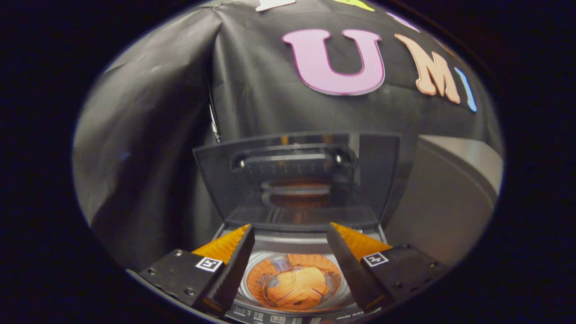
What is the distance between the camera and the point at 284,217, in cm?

31.2 centimeters or so.

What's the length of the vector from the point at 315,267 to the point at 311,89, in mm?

Best guess: 501 millimeters.

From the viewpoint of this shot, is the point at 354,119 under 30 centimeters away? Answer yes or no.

no

